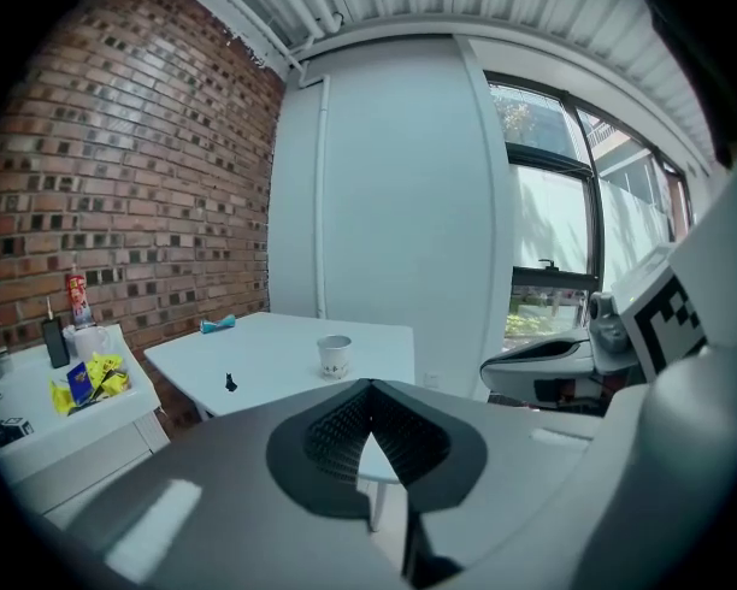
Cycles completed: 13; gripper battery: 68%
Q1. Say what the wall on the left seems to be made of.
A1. The wall on the left seems to be made of brick.

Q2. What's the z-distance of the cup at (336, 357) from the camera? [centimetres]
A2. 34.8

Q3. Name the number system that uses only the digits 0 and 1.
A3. Binary

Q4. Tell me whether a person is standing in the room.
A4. No, nobody can be seen in the room.

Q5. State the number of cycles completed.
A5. 13 cycles

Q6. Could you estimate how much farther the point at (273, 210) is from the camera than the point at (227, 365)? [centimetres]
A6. 62.9

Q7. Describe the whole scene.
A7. A dark gripper is in the foreground of a room with a brick wall on the left, a pale wall in the middle and dark-framed windows on the right. A white table ahead holds a white cup, a small black item and a light blue item. More items, including a crumpled yellow packet, sit on a white surface at the left.

